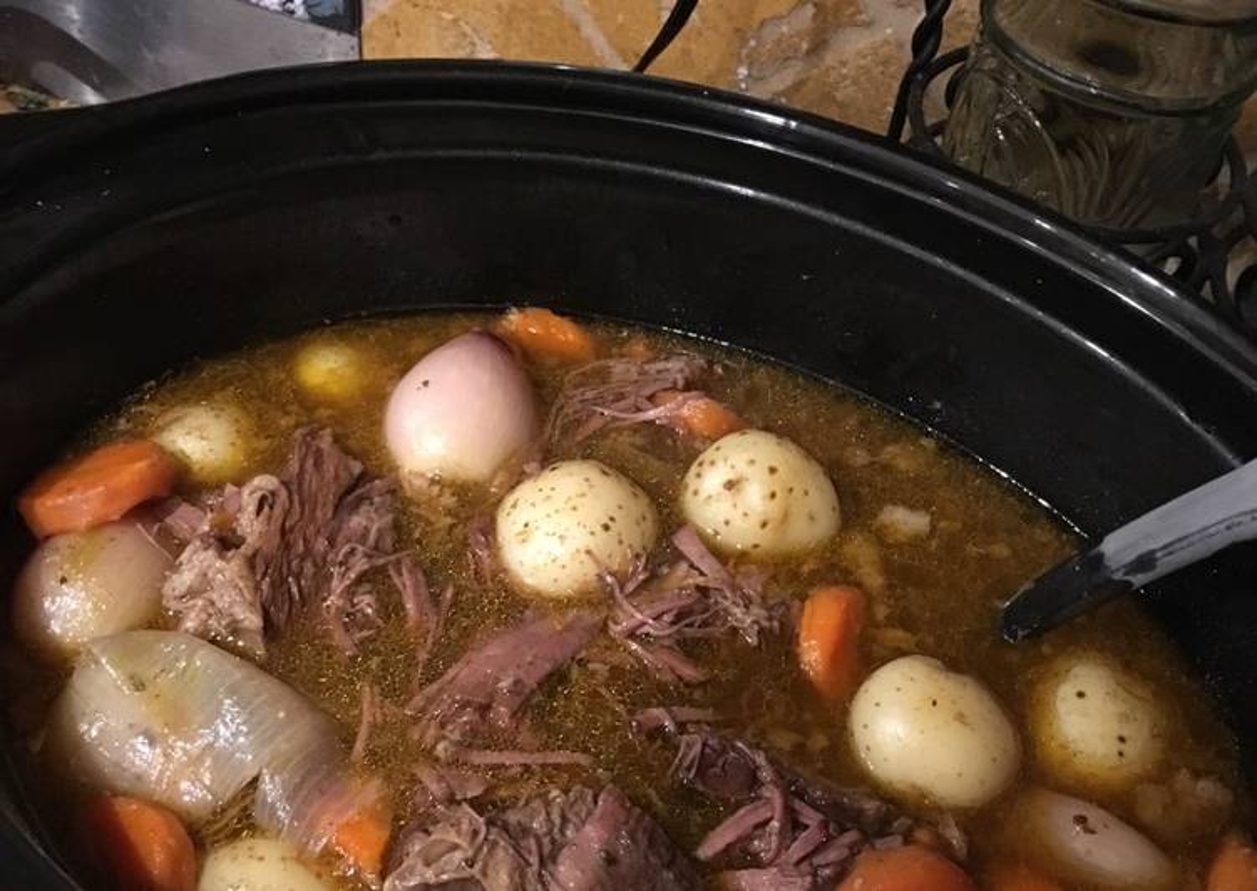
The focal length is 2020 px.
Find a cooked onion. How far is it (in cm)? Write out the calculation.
Position in the image: (183, 726)
Opposite edges: (56, 705), (340, 749)
Span in the image = sqrt((340 - 56)**2 + (749 - 705)**2) = 287 px
True span ~ 7.1 cm
Depth = focal length * true span / span in the image = 2020 * 7.1 / 287 = 50.0 cm
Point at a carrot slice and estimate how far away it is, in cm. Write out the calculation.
Position in the image: (97, 488)
Opposite edges: (22, 515), (173, 459)
Span in the image = sqrt((173 - 22)**2 + (515 - 459)**2) = 161 px
True span ~ 4.3 cm
Depth = focal length * true span / span in the image = 2020 * 4.3 / 161 = 54.0 cm
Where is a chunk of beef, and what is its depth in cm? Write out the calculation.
Position in the image: (293, 551)
Opposite edges: (169, 608), (394, 504)
Span in the image = sqrt((394 - 169)**2 + (608 - 504)**2) = 248 px
True span ~ 6.6 cm
Depth = focal length * true span / span in the image = 2020 * 6.6 / 248 = 53.8 cm
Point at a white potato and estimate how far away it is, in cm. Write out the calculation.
Position in the image: (933, 734)
Opposite edges: (857, 690), (1013, 777)
Span in the image = sqrt((1013 - 857)**2 + (777 - 690)**2) = 179 px
True span ~ 4.6 cm
Depth = focal length * true span / span in the image = 2020 * 4.6 / 179 = 51.9 cm
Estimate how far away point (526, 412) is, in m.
0.585
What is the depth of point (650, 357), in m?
0.620
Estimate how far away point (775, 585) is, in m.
0.560
